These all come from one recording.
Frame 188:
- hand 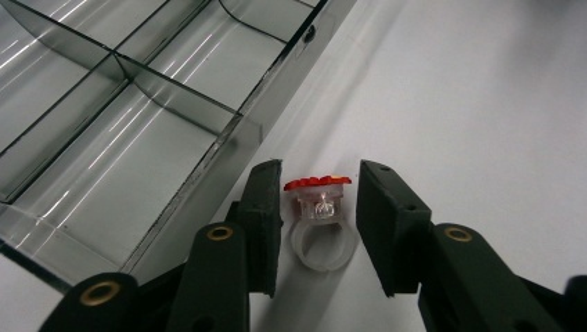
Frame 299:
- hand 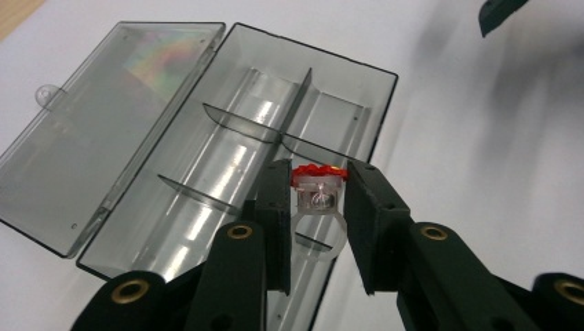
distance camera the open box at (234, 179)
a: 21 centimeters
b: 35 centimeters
a: 21 centimeters
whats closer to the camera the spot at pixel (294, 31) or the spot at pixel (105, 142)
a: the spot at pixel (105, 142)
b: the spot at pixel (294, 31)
a: the spot at pixel (105, 142)
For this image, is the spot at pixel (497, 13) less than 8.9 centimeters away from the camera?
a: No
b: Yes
a: No
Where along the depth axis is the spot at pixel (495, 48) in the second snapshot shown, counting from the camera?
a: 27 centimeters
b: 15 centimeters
a: 27 centimeters
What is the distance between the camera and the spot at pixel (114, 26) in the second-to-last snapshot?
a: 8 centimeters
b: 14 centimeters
b: 14 centimeters
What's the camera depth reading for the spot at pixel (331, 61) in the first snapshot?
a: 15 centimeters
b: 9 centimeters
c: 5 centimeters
a: 15 centimeters
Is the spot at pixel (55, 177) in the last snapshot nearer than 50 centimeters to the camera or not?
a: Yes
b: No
a: Yes
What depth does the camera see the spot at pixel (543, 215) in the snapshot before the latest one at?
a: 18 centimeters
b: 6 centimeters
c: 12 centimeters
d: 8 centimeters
c: 12 centimeters
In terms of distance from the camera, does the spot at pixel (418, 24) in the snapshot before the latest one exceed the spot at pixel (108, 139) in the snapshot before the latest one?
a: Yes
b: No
a: Yes
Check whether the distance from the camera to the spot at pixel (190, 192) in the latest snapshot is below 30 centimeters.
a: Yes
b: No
a: Yes
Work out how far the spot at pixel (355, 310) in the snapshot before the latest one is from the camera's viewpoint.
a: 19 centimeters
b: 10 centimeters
b: 10 centimeters
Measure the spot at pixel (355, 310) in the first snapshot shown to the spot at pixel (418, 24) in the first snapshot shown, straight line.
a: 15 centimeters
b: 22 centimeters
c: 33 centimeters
a: 15 centimeters
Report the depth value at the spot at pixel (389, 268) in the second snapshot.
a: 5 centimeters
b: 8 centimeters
b: 8 centimeters
